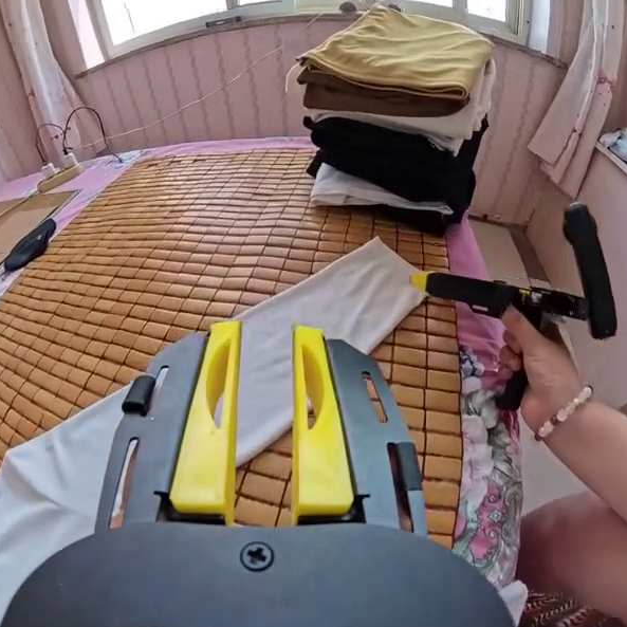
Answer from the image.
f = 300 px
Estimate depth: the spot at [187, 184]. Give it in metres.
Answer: 0.687 meters
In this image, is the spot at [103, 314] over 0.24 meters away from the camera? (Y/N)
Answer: Y
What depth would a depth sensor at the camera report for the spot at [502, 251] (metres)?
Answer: 1.454 meters
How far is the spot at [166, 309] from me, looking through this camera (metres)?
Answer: 0.421 meters
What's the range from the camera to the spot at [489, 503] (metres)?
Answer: 0.263 meters
